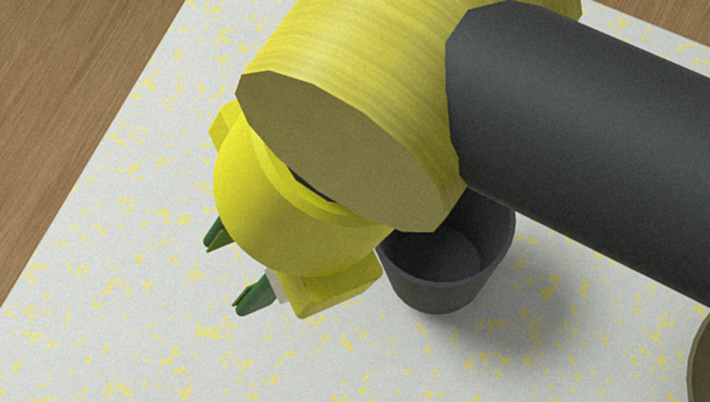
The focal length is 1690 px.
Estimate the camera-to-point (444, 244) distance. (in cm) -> I'd estimate 102 centimeters.
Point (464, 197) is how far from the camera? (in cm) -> Its depth is about 99 centimeters.
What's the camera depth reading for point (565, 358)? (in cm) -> Approximately 99 centimeters.
